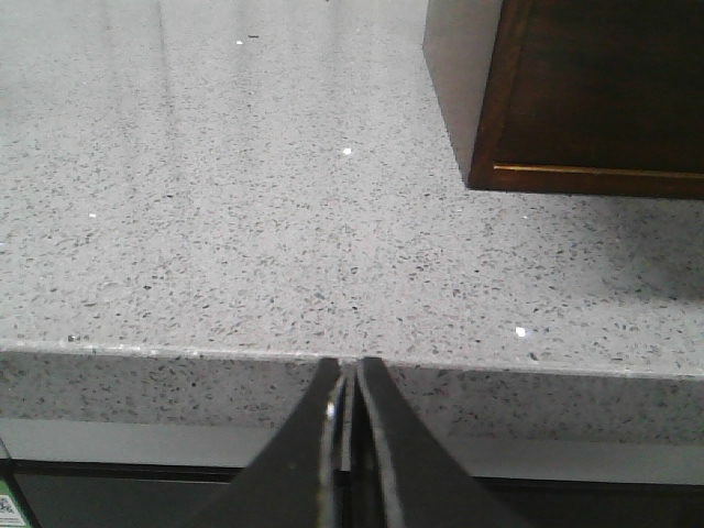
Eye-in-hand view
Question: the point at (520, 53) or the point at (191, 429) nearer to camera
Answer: the point at (191, 429)

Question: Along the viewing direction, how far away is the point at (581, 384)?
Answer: 19 cm

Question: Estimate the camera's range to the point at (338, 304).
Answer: 21 cm

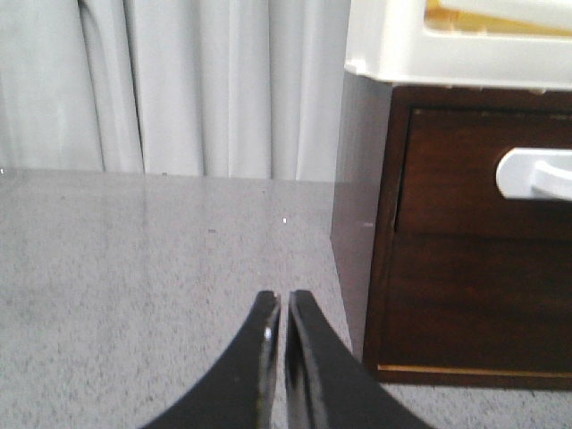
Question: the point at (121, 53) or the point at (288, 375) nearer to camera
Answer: the point at (288, 375)

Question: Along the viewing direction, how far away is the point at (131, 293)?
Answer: 44 cm

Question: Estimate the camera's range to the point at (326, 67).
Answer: 77 cm

